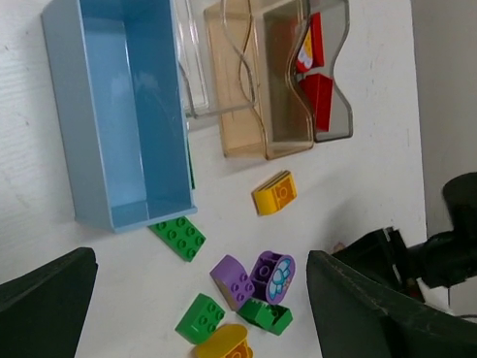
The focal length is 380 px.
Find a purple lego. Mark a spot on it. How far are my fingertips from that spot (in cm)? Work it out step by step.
Where the fingertips would meet: pixel (199, 258), depth ≈ 14.9 cm
Purple lego: pixel (230, 275), depth ≈ 42.1 cm
Ahead = object depth − fingertip depth = 42.1 − 14.9 = 27.2 cm
Right of the fingertips ≈ 2.5 cm
Down from the fingertips ≈ 4.9 cm
Straight-line distance = √(ahead² + right² + down²) = √(27.2² + 2.5² + 4.9²) = 27.8 cm
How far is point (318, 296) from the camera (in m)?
0.132
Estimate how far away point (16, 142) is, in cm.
28.5
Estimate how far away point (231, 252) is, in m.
0.443
